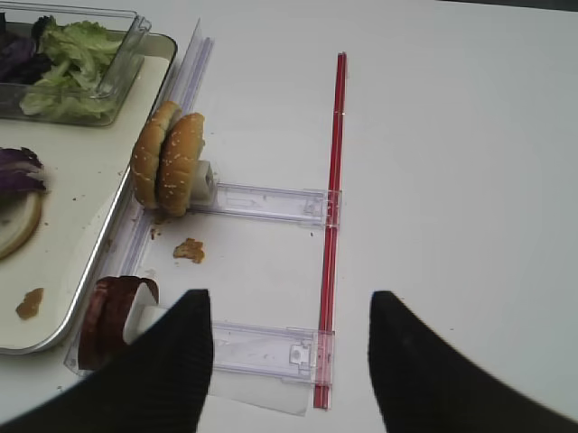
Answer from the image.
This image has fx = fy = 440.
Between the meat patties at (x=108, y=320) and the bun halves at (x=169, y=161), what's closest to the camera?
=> It's the meat patties.
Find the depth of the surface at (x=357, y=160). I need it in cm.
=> Estimated at 44.1 cm.
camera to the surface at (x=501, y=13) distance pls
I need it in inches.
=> Roughly 23.6 in.
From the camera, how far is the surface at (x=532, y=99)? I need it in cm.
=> It's 50.0 cm away.
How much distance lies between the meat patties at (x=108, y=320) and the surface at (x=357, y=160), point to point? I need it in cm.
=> Looks like 26.8 cm.
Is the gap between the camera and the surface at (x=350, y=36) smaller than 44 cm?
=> No.
